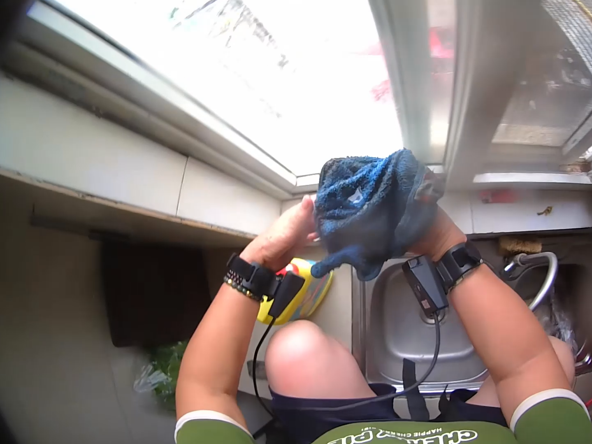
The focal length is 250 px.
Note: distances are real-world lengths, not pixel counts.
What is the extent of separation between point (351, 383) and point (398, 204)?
26.5 cm

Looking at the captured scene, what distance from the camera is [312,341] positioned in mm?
318

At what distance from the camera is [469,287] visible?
0.227 meters

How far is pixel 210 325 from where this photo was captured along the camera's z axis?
0.286m

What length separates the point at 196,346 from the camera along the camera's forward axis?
10.62 inches

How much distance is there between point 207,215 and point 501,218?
0.600m

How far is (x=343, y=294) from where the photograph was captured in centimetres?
62.5

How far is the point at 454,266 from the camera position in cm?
24.4

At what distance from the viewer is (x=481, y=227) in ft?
1.389

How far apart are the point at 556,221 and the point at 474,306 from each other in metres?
0.406

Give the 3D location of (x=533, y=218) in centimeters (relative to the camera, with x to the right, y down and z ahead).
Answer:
(49.9, -1.6, 36.2)

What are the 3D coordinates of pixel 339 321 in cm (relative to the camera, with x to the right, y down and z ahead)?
(10.6, 25.8, 61.3)

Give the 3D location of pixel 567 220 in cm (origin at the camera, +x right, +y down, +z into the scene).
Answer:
(60.3, -1.6, 31.9)

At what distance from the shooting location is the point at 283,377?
0.978ft

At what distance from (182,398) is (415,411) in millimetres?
340

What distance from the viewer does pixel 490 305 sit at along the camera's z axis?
0.202 meters
